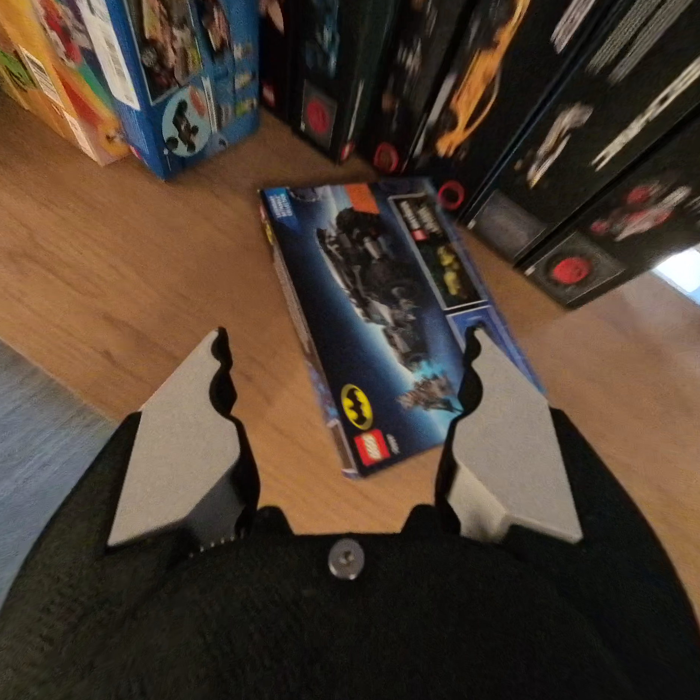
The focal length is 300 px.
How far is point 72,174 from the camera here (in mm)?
286

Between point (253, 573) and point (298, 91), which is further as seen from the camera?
point (298, 91)

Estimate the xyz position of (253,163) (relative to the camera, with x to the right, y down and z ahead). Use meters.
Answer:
(-0.111, -0.216, 0.348)

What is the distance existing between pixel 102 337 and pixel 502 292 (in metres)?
0.41

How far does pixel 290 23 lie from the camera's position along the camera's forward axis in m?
0.29

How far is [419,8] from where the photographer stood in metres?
0.26

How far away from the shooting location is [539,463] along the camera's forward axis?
70mm

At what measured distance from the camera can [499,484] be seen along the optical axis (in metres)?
0.07

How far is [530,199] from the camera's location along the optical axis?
0.33 metres

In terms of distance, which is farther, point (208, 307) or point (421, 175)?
point (421, 175)

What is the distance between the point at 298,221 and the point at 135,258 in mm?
150

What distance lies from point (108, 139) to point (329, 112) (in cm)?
21.8

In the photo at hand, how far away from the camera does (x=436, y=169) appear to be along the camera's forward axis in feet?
1.18

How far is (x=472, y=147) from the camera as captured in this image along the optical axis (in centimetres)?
32.2

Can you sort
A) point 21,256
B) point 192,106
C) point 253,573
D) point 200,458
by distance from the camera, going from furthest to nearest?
point 192,106 → point 21,256 → point 200,458 → point 253,573

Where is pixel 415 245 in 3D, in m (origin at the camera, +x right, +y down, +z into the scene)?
(0.069, -0.110, 0.316)

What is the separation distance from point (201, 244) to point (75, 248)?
0.327ft

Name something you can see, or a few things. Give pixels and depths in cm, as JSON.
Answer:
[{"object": "flat dark-blue toy-set box", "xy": [386, 320], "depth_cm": 27.2}, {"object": "wooden shelf", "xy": [148, 267], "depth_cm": 27.2}]
